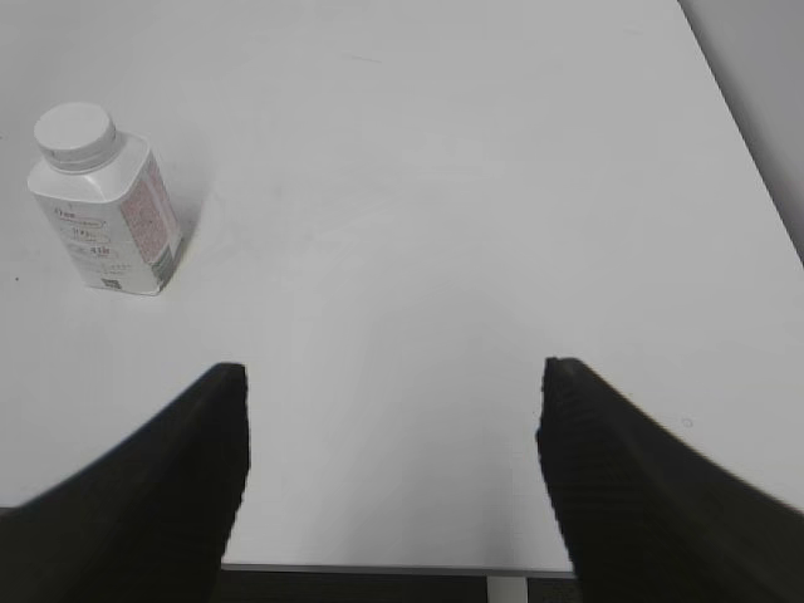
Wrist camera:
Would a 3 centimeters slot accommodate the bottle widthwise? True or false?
False

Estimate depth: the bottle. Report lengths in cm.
36.2 centimeters

